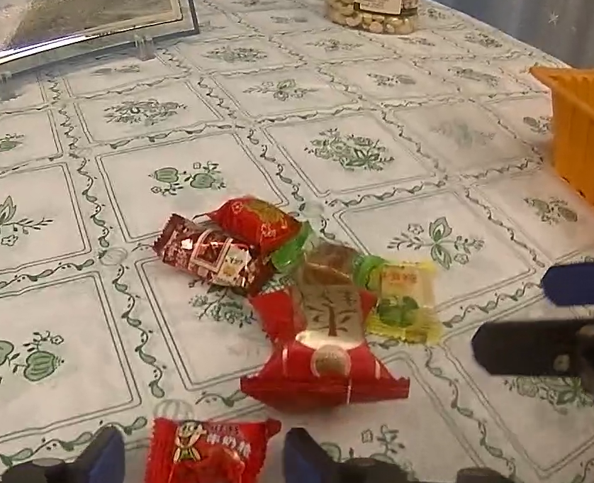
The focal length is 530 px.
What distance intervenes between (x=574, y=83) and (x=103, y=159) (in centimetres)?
31.4

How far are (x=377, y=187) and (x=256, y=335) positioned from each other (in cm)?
12.7

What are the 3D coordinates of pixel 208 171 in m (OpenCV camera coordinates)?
(-0.047, -0.038, 0.282)

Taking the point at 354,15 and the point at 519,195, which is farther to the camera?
the point at 354,15

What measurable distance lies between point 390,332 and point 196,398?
3.18 inches

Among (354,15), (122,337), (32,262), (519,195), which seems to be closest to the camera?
(122,337)

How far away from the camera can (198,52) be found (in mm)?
420

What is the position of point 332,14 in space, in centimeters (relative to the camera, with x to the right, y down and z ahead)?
(4.5, -24.3, 53.3)

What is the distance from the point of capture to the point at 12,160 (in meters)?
0.274

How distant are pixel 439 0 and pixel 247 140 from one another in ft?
2.675

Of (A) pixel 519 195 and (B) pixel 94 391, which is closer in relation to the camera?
(B) pixel 94 391

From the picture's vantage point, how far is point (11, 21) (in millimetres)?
337

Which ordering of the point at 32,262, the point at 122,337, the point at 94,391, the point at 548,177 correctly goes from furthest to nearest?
1. the point at 548,177
2. the point at 32,262
3. the point at 122,337
4. the point at 94,391

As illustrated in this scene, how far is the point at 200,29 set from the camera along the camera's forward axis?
1.564ft

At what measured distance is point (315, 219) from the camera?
0.263 metres

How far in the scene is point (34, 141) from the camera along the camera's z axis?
292mm

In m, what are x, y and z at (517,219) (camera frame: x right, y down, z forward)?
(0.127, -0.015, 0.286)

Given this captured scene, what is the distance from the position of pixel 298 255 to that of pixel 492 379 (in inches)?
3.75

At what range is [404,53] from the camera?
1.552 feet

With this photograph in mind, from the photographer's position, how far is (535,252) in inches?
10.43

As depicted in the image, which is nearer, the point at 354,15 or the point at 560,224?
the point at 560,224

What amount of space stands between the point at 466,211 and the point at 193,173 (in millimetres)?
150

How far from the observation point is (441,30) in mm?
559
